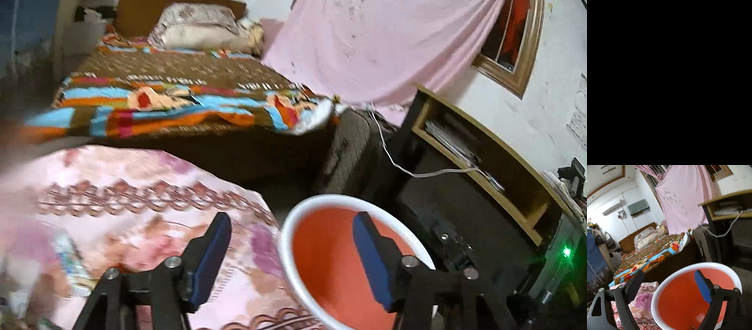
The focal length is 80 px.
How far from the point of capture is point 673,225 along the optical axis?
1.672m

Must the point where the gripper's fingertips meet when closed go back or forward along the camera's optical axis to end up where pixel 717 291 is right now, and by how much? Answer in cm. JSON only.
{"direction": "back", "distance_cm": 6.6}

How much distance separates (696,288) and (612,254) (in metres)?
2.500

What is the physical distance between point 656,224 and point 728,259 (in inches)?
96.01

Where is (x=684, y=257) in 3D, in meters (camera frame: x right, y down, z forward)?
(0.145, 0.103, 0.769)

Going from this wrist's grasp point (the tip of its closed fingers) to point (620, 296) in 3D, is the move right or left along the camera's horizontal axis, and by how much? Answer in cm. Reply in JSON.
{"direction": "left", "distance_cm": 4.4}

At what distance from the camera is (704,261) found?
80.7 cm

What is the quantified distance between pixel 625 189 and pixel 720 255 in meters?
3.467

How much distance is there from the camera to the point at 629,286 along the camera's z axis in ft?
0.234

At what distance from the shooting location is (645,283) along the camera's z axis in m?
0.319

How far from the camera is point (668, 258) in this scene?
70.9 centimetres

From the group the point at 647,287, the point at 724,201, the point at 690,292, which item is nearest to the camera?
the point at 647,287

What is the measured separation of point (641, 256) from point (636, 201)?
7.453ft

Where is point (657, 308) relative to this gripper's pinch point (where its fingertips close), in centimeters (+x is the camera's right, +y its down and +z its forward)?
(-3.4, 14.3, 5.4)

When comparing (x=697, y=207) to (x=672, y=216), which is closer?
(x=697, y=207)

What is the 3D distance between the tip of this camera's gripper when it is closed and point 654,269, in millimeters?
574

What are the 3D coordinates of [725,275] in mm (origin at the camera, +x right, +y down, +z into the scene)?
(189, 92, 204)

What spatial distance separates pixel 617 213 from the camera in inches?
82.85

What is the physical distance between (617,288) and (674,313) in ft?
0.843

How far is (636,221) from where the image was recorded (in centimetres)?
242.4

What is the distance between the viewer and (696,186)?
72.8 centimetres

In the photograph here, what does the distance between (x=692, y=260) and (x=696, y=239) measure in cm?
22.9

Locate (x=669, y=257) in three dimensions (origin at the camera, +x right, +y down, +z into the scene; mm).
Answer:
(-4, 87, 710)

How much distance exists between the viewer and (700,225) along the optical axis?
749 mm

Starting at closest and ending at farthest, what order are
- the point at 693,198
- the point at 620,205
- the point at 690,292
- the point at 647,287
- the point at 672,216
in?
the point at 647,287, the point at 690,292, the point at 693,198, the point at 672,216, the point at 620,205

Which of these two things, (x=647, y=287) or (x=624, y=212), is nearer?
(x=647, y=287)

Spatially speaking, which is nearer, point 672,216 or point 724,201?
point 724,201
